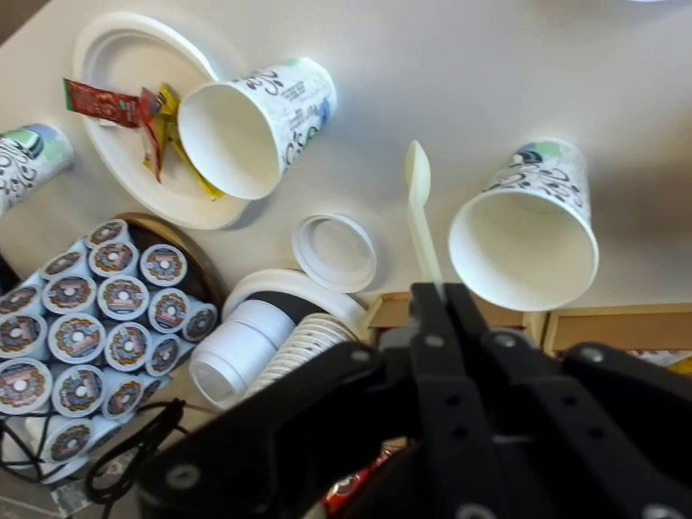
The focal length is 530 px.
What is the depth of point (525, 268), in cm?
37.5
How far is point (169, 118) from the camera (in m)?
0.54
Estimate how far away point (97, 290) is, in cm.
56.0
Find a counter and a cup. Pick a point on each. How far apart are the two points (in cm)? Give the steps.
Counter: pixel (446, 79), depth ≈ 40.0 cm
Cup: pixel (530, 233), depth ≈ 40.3 cm
Difference across the image ≈ 13.3 cm
Depth difference = 40.3 - 40.0 = 0.3 cm
Total distance = √(difference across the image² + depth difference²) = √(13.3² + 0.3²) = 13.3 cm
